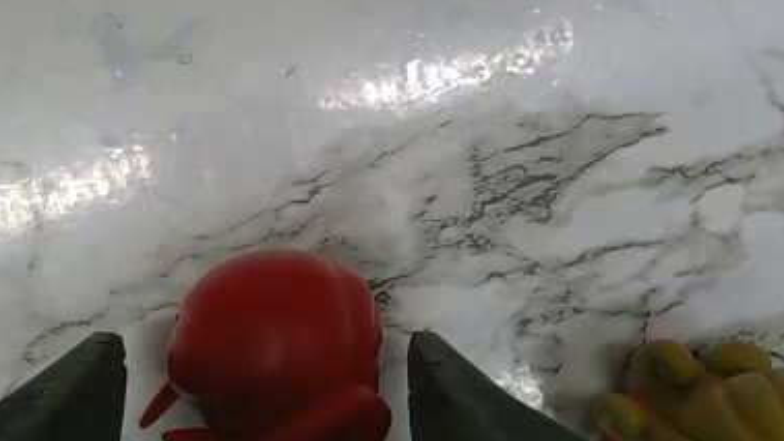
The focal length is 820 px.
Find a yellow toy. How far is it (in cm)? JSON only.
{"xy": [762, 435], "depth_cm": 12.0}
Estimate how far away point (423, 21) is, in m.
0.161
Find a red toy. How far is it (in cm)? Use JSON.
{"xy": [280, 332], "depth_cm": 11.8}
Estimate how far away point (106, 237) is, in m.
0.164
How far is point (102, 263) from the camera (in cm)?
16.4
